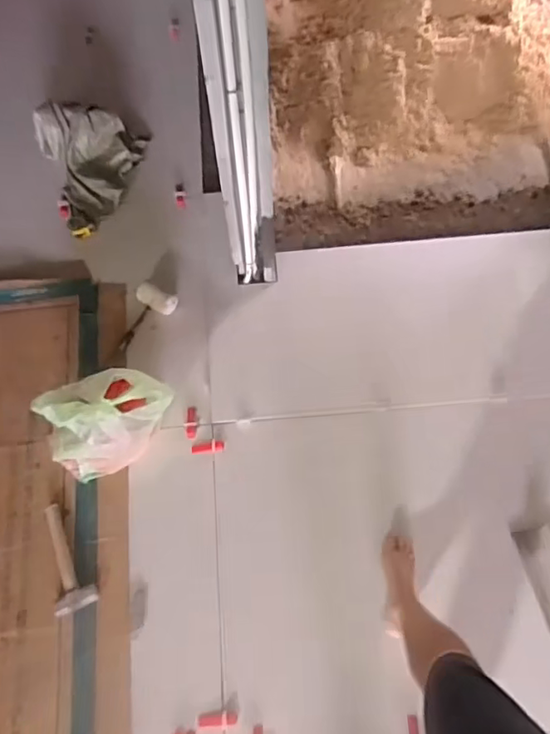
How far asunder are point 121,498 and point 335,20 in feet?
5.244

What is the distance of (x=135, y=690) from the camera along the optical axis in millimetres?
1209

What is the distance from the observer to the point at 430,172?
1827 millimetres

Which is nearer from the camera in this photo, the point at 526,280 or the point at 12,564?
the point at 12,564

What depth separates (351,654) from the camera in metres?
1.301

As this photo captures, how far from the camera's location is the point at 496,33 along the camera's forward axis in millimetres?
1799

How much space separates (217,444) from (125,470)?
0.788ft

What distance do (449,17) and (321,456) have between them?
4.558 ft

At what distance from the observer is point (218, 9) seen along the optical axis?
94.9 cm

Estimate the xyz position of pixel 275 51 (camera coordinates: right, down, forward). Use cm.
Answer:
(0.0, -104.3, 194.2)

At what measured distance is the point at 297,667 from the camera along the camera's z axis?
1.263 metres

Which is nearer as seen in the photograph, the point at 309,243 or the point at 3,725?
the point at 3,725

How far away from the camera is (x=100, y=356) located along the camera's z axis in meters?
1.545

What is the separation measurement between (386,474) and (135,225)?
41.16 inches

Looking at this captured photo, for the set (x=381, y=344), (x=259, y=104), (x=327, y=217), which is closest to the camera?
(x=259, y=104)

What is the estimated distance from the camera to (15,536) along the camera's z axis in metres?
1.349

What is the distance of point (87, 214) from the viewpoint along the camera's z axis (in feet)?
5.695

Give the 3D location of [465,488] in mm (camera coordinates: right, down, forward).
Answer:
(466, 298, 1399)

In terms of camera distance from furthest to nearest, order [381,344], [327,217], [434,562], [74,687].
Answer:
[327,217] > [381,344] > [434,562] > [74,687]

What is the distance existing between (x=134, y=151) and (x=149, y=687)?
152.8cm

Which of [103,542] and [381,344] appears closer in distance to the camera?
[103,542]

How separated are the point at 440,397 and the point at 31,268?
1206 mm

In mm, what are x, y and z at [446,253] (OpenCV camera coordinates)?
(489, -323, 1661)
